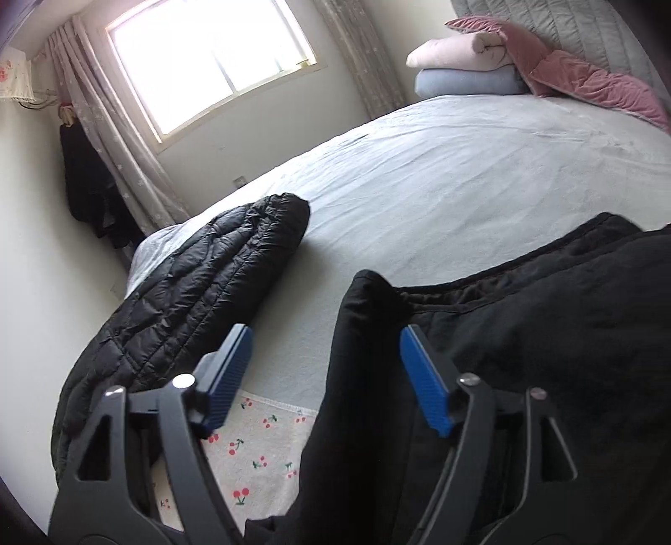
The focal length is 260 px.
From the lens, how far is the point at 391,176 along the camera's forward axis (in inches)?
16.71

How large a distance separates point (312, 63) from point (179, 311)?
210.9 centimetres

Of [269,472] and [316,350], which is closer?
[269,472]

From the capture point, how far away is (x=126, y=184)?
44.86 inches

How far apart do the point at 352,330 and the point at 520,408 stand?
0.11 m

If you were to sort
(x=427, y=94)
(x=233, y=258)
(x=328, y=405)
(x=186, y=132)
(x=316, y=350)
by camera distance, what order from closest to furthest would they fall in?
(x=328, y=405)
(x=316, y=350)
(x=233, y=258)
(x=427, y=94)
(x=186, y=132)

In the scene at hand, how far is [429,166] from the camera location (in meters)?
0.40

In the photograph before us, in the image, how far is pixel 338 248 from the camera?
31.4 centimetres

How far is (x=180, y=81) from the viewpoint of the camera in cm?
128.1

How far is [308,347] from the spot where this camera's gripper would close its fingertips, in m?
0.09

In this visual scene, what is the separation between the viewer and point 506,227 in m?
0.22

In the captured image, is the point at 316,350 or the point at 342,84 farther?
the point at 342,84

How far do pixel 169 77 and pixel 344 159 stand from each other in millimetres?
1744

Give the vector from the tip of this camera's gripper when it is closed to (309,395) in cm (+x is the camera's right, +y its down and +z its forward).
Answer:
(-1.4, 6.4, 4.8)

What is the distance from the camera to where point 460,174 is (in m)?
0.33

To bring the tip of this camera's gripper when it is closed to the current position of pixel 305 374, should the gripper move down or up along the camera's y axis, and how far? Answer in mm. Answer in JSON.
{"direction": "down", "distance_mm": 53}

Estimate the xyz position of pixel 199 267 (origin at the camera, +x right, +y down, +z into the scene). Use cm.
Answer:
(-15.8, 0.2, 29.1)

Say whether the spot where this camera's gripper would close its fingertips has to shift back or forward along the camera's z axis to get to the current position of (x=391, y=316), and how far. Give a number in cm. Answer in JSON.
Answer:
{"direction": "forward", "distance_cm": 4.9}

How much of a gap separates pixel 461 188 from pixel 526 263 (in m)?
0.17

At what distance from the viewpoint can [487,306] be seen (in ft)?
0.52

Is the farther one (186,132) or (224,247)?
(186,132)

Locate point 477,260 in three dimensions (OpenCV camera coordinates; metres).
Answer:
(0.137, -0.005, 0.206)

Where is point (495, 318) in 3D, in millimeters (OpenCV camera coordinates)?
(114, 36, 145)

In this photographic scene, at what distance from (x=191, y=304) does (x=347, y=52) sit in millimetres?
2154

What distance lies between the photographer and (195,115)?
4.699 ft

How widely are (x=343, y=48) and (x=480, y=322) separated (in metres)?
2.22

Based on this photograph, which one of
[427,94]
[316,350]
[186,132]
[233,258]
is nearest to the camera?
[316,350]
